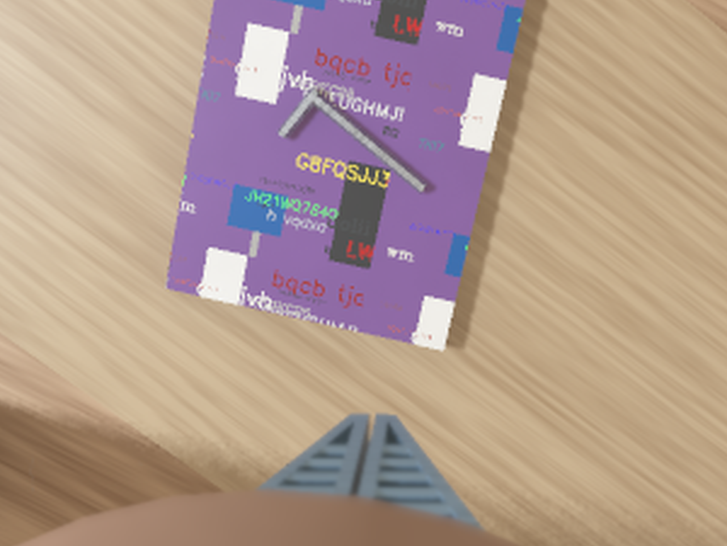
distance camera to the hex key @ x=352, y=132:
33.8cm
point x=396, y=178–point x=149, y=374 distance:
15.8cm
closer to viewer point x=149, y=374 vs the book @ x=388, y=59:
The book @ x=388, y=59
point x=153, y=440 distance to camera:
39.4cm
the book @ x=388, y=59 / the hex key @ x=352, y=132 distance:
3.6cm
